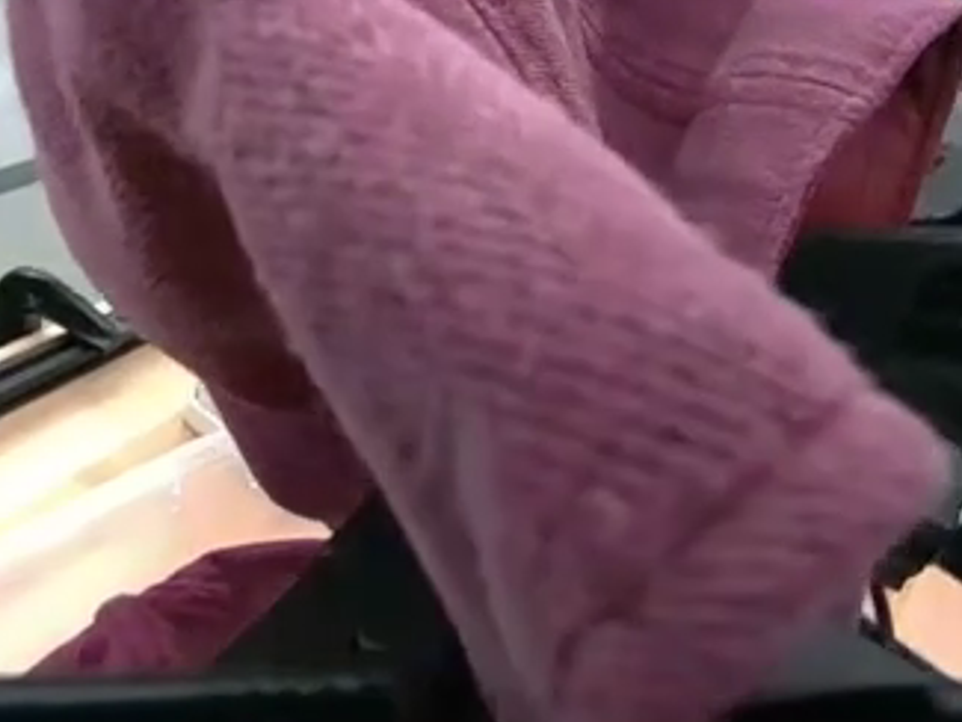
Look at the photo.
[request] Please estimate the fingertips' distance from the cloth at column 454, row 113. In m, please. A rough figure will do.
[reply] 0.05 meters
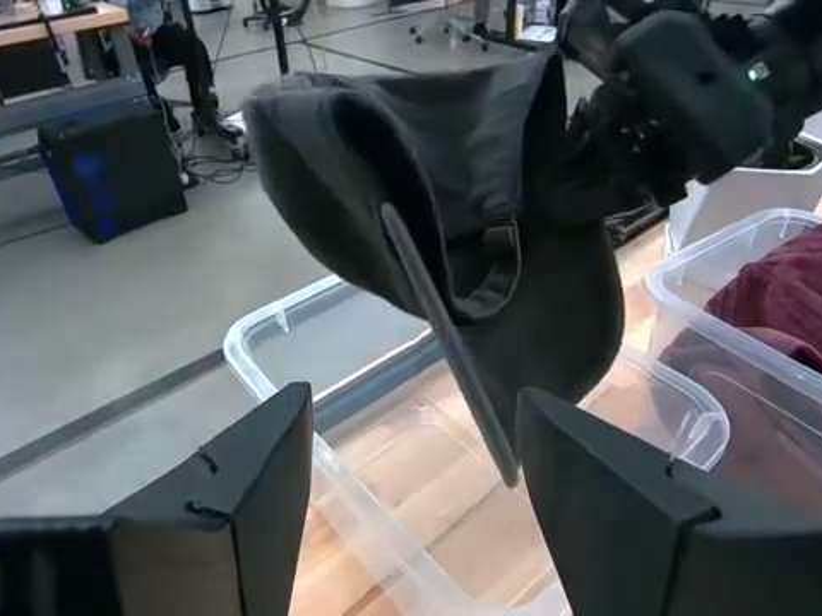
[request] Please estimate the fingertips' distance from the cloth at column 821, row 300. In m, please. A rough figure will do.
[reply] 0.38 meters
